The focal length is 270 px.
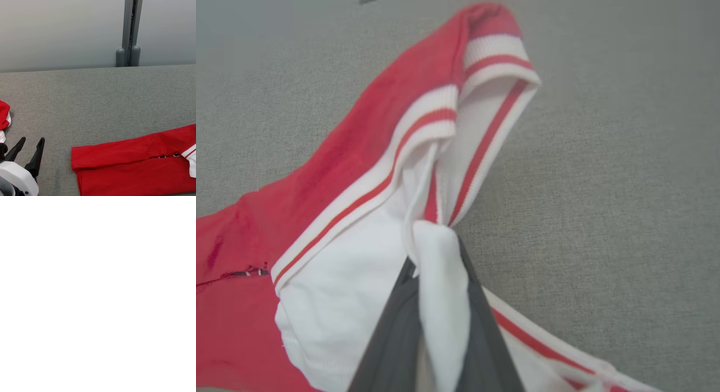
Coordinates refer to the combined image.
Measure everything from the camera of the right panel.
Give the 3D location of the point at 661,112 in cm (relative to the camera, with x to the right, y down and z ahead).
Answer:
(14.6, -6.1, 20.4)

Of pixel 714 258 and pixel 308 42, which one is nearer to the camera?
pixel 714 258

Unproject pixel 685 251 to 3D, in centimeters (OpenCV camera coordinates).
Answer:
(13.5, 3.3, 17.0)

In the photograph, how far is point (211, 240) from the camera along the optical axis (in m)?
0.19

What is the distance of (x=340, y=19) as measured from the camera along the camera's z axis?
0.32 m

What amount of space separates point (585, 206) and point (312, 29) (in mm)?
374

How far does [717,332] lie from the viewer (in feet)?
0.50

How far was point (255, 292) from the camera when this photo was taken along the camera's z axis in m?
0.18

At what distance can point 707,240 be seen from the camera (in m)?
0.17

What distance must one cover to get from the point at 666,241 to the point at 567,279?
2.53 inches

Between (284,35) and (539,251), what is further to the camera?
(284,35)

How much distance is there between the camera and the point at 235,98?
0.28m

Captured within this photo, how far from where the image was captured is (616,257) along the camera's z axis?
175 millimetres

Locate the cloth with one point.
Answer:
[330,174]

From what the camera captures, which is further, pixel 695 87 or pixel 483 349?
pixel 695 87

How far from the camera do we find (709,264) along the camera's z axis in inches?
6.51

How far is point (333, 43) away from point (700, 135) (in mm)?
354

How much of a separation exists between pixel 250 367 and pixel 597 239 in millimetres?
245
